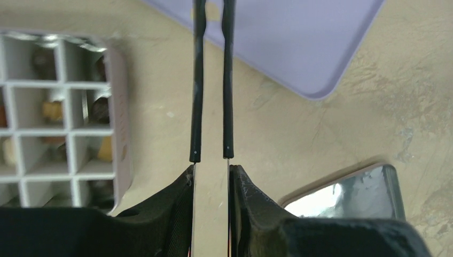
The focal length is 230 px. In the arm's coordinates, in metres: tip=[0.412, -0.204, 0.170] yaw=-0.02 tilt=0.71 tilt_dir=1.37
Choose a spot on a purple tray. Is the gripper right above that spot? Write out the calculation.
Purple tray: pixel (297, 37)
Spot straight below the gripper: (204, 134)
Gap right in the picture ≈ 0.117 m
Gap up in the picture ≈ 0.123 m
Picture right, in the arm's axes = (cos(yaw), sin(yaw)) = (cos(-0.02), sin(-0.02)) = (1.000, -0.020)
Picture up, in the arm's axes = (-sin(yaw), cos(yaw)) = (0.020, 1.000)
Move = gap right × picture right + gap up × picture up = 0.117 × (1.000, -0.020) + 0.123 × (0.020, 1.000) = (0.119, 0.121) m
Target = tip + move = (0.412, -0.204) + (0.119, 0.121) = (0.531, -0.083) m
Length of the move = √(0.119² + 0.121²) = 0.170 m
Lined up (within 0.02 m)? 0.170 ≥ 0.02, so no
